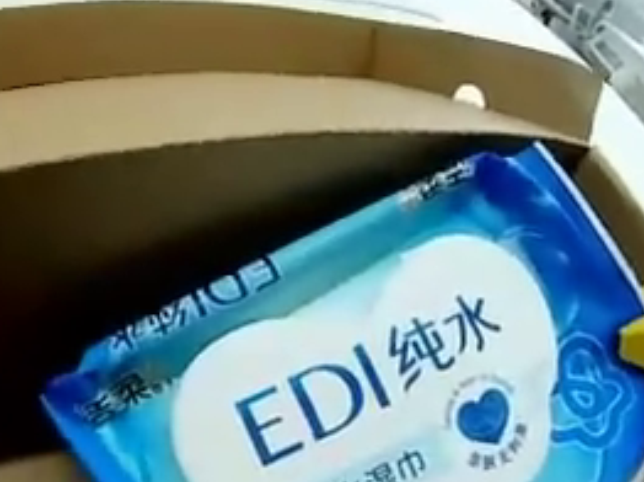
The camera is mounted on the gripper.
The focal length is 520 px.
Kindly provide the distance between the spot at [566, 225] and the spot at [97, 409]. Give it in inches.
5.7

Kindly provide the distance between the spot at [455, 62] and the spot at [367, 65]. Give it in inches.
2.5

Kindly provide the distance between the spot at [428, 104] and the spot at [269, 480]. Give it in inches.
6.3

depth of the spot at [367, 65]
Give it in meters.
0.321

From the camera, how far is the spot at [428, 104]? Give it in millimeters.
211

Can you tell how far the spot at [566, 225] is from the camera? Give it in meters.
0.150

